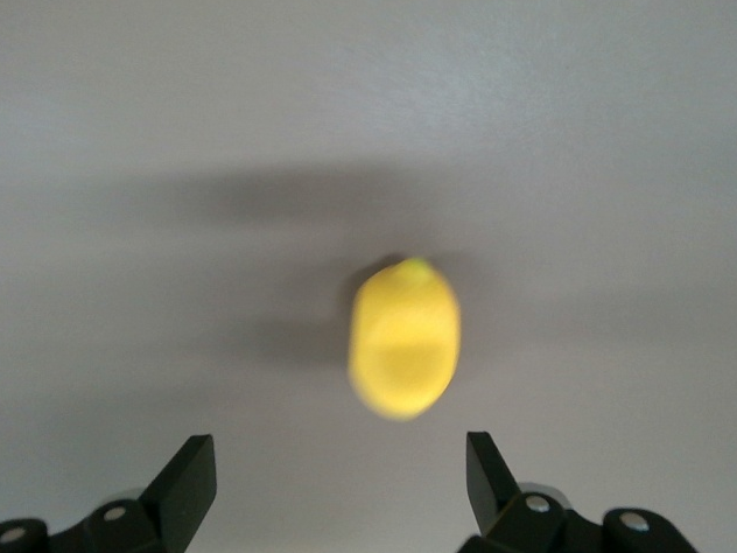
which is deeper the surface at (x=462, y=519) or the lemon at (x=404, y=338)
the surface at (x=462, y=519)
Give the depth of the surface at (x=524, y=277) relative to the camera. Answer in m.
approximately 0.271 metres
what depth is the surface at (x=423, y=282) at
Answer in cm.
approximately 24.3 centimetres
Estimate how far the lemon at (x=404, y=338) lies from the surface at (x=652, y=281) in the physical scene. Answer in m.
approximately 0.161 metres
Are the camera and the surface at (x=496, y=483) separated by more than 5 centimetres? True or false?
true
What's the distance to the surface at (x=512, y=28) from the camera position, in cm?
approximately 23.1 centimetres
